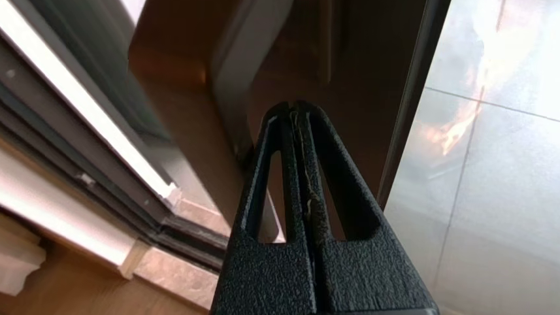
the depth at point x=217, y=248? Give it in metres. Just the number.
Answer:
1.200
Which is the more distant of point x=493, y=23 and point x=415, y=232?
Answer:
point x=493, y=23
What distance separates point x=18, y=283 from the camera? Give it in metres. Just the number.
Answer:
1.162
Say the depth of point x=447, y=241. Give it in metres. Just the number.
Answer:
1.095
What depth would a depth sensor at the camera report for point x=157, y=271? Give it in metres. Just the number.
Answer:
1.172
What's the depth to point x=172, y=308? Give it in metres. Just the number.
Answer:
1.136
